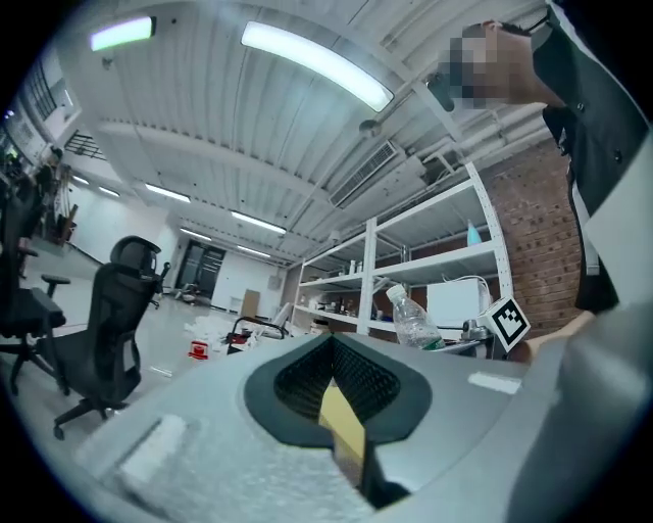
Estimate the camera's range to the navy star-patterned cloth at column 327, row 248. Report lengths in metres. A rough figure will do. I can't tell, because I don't see any navy star-patterned cloth.
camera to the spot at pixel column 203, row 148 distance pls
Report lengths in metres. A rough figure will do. The distance between the lens and the spot at pixel column 203, row 148 is 1.6 m.
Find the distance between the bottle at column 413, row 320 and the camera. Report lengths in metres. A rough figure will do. Measured from the camera, the bottle at column 413, row 320 is 0.2 m away.
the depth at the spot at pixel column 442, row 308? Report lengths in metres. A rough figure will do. The spot at pixel column 442, row 308 lies at roughly 0.7 m from the camera.
